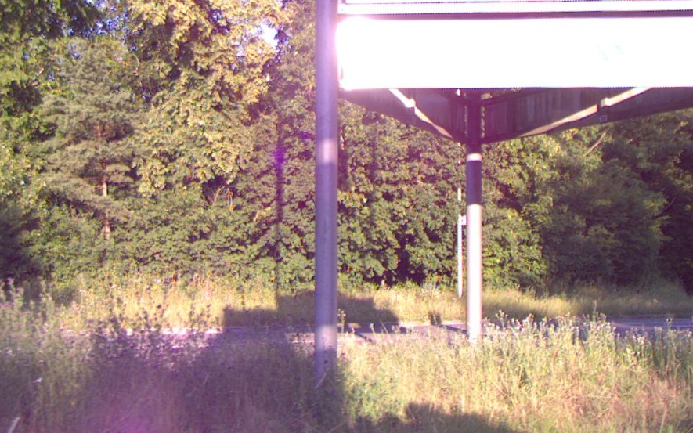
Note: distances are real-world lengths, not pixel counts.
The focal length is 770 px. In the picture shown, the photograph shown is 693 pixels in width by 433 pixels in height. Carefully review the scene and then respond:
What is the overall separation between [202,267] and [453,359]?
19850 millimetres

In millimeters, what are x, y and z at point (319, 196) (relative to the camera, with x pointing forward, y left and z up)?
(5401, 195, 136)

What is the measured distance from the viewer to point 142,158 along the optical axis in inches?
1062

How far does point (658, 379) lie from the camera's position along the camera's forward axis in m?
6.92

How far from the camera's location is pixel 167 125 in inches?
1105

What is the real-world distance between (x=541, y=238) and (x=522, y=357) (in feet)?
84.6

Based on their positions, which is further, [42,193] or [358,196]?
[42,193]

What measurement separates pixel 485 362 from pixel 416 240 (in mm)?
22660

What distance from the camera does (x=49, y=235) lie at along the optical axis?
2498 centimetres

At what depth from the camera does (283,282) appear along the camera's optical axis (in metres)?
27.2

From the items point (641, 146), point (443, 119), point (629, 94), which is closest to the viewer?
point (629, 94)

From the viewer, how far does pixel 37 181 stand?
25.0 metres

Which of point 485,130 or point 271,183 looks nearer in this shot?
point 485,130

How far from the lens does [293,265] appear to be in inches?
1045

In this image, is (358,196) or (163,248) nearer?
(163,248)

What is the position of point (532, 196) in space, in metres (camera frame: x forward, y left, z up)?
(35.39, -8.05, 0.83)

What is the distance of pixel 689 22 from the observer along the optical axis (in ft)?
18.5

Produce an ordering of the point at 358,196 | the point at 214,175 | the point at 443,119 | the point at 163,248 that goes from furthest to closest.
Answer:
the point at 214,175 > the point at 358,196 > the point at 163,248 > the point at 443,119

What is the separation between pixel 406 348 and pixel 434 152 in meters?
21.8

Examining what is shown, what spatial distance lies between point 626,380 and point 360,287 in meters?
20.1

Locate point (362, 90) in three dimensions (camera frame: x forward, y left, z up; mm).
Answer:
(6226, -119, 964)

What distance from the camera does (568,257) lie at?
110 feet

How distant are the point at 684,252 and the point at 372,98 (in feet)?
191
